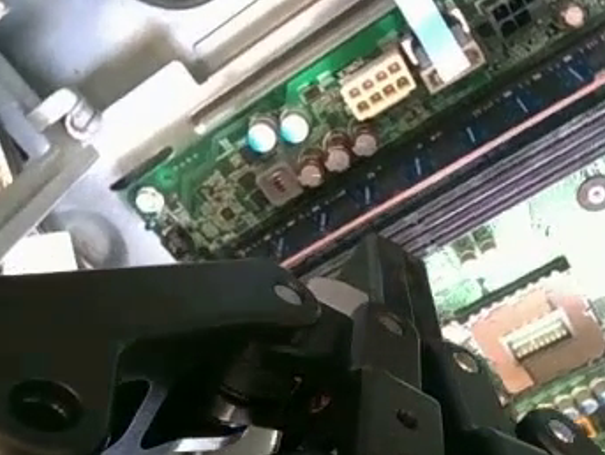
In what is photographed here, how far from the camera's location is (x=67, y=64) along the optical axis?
0.220 meters

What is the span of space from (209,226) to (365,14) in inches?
3.13

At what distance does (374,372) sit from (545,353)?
162 mm

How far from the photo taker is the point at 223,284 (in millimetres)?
105

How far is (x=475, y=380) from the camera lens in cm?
11.4

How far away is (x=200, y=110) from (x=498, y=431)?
150 mm

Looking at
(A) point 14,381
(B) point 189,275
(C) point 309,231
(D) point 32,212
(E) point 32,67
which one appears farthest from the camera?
(E) point 32,67

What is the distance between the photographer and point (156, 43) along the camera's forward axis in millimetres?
216

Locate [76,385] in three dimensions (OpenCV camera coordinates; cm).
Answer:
(-2.3, 1.7, 7.4)

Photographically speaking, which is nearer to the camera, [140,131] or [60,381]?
[60,381]

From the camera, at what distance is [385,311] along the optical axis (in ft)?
0.398

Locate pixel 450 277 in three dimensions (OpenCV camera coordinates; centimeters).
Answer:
(4.9, 1.7, 22.8)

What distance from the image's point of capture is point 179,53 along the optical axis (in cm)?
21.7

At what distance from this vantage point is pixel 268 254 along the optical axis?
0.203 m

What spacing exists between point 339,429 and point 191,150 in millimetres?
141

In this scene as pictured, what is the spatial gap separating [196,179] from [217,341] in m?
0.127

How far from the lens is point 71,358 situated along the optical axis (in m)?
0.077

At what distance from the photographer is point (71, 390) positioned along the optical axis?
2.86 inches

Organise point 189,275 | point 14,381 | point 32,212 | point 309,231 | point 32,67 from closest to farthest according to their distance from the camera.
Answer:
point 14,381, point 189,275, point 32,212, point 309,231, point 32,67

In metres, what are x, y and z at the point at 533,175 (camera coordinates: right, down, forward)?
(0.069, -0.015, 0.206)

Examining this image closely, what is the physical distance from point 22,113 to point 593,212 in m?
0.173

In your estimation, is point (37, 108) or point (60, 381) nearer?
point (60, 381)

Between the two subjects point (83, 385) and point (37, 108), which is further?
point (37, 108)
